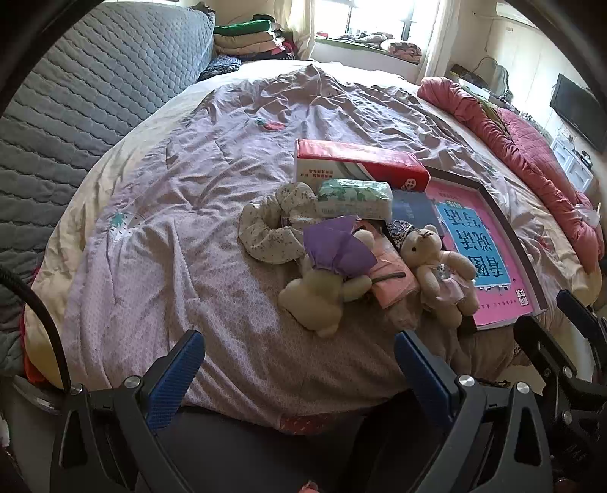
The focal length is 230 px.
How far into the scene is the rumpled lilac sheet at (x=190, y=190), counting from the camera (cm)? It's about 31.3 cm away.
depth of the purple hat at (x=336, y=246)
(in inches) Estimated at 7.2 in.
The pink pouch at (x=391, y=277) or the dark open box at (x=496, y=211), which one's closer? That's the pink pouch.
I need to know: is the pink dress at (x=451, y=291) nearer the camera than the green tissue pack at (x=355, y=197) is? Yes.
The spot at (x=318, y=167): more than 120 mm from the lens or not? Yes.
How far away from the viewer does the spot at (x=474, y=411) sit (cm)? Somewhere near 4.6 cm.
